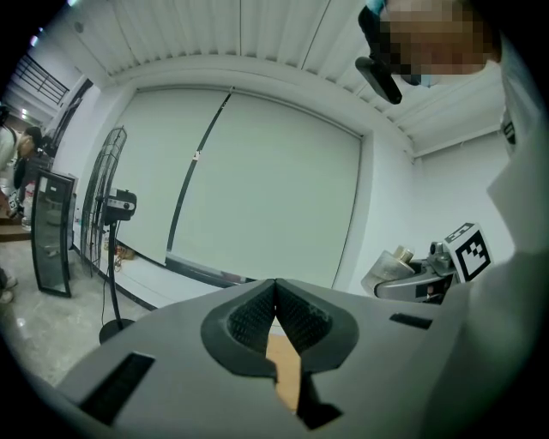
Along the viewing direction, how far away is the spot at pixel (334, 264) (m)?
1.30 m
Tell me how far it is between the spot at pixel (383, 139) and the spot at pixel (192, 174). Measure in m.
2.30 m
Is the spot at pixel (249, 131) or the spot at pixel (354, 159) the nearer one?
The spot at pixel (249, 131)
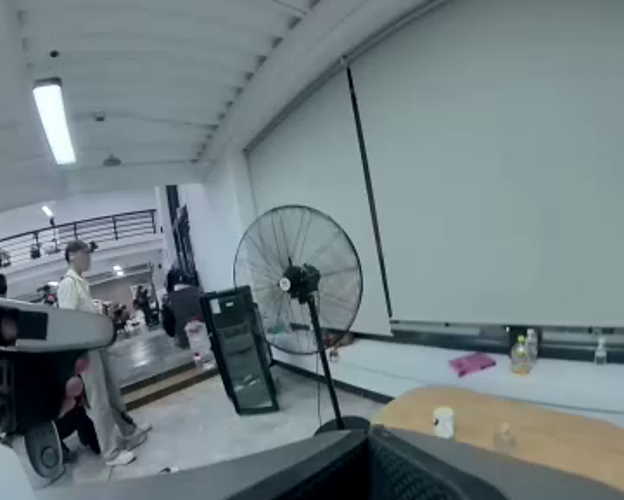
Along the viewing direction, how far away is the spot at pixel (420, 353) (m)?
1.59 m
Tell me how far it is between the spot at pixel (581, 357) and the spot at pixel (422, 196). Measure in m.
1.30 m
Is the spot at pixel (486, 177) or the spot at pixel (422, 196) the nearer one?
The spot at pixel (486, 177)
